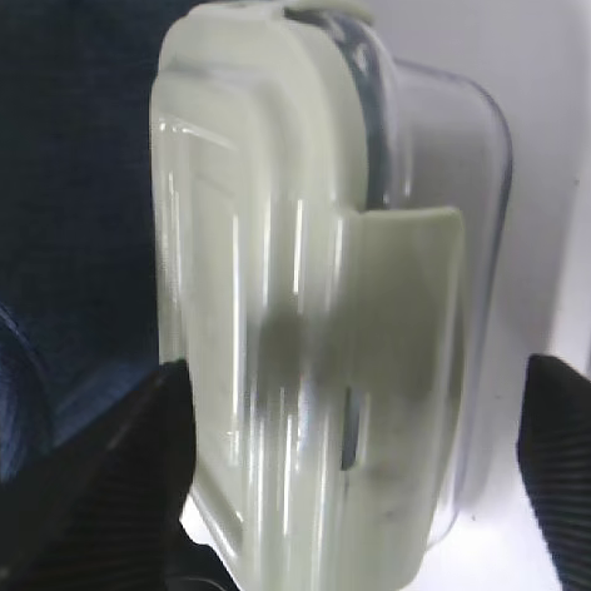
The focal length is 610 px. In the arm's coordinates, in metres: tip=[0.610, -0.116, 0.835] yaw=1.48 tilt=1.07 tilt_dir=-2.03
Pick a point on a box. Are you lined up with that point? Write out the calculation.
Box: at (297, 303)
Going straight down, the gripper lands at: (356, 396)
Error right in the picture ≈ -0.001 m
Error up in the picture ≈ 0.020 m
Picture right, in the arm's axes = (cos(yaw), sin(yaw)) = (cos(1.48), sin(1.48)) = (0.091, 0.996)
Picture up, in the arm's axes = (-sin(yaw), cos(yaw)) = (-0.996, 0.091)
Move = error right × picture right + error up × picture up = -0.001 × (0.091, 0.996) + 0.020 × (-0.996, 0.091) = (-0.020, 0.001) m
Target = tip + move = (0.610, -0.116) + (-0.020, 0.001) = (0.590, -0.115) m
Distance to move = √((-0.020)² + 0.001²) = 0.02002 m
Lined up (within 0.02 m)? 0.02002 ≥ 0.02, so no
